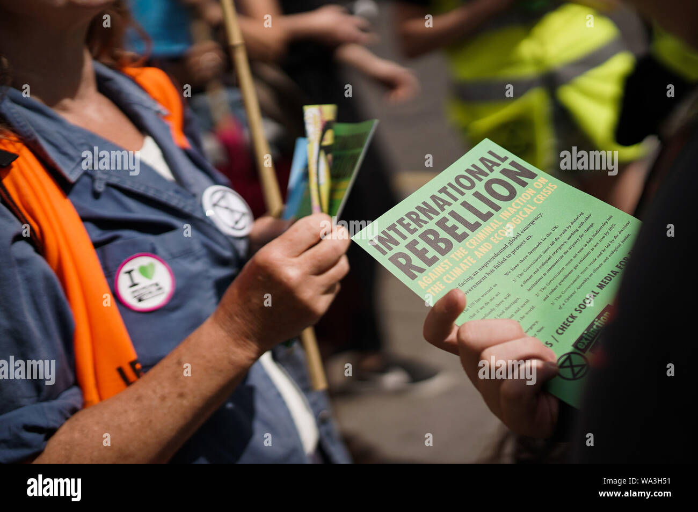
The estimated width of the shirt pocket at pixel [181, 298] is 11 cm.
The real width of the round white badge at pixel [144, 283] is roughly 5 cm.
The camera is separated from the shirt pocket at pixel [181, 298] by 83 cm.
